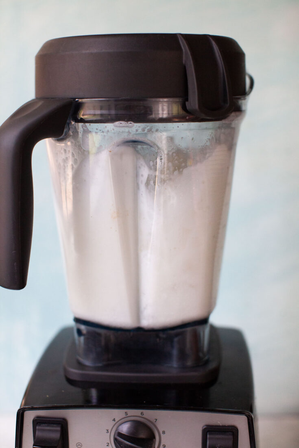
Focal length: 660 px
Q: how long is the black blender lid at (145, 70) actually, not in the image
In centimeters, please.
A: 17 cm
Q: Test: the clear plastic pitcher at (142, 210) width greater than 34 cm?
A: No
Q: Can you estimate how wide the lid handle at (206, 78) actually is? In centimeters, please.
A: 3 cm
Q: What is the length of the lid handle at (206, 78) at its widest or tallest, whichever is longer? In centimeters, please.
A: 7 cm
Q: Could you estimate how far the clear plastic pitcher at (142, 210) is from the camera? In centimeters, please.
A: 58 cm
